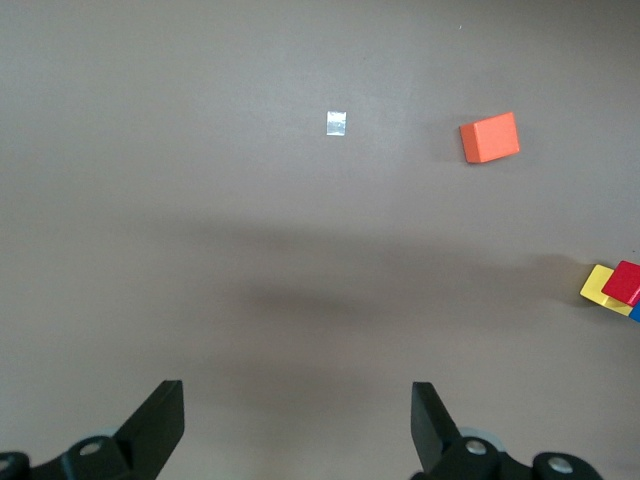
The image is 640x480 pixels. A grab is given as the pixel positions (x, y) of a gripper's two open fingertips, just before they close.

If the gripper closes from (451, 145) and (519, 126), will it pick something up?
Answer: Yes

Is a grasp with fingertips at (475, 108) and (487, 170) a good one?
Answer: Yes

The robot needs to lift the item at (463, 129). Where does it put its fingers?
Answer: [[478, 107], [493, 168]]

